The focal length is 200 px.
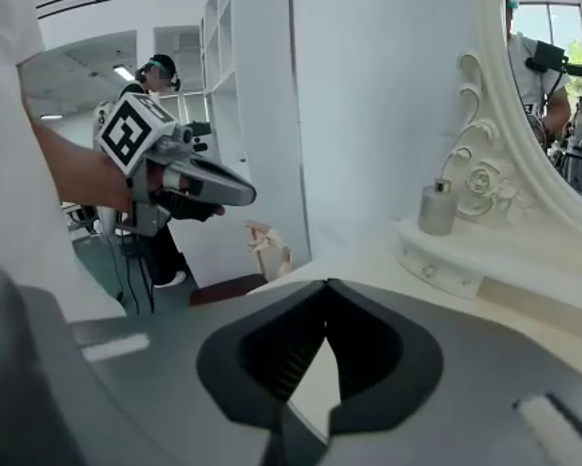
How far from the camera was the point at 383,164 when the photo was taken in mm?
540

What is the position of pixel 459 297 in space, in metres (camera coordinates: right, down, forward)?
(0.310, 0.143, 0.308)

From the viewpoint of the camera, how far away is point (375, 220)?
0.67m

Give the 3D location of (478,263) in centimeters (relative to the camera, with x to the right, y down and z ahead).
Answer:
(31.1, 7.0, 26.1)

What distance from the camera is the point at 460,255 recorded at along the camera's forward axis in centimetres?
28.4

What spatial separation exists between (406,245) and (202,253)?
835mm

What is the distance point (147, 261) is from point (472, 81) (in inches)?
73.63

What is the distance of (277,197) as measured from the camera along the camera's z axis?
1.00m

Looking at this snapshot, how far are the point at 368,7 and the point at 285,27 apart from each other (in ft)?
1.56

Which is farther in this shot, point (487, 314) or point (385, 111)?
point (385, 111)

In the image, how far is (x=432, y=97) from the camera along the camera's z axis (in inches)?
12.54

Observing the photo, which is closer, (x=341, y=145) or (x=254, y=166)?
(x=341, y=145)

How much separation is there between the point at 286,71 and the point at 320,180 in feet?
1.74

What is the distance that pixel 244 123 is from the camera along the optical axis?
77.0cm

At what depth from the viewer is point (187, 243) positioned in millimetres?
869

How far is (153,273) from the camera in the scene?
1440 millimetres

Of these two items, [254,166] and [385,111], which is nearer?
[385,111]

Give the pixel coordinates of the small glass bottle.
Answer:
(438, 208)
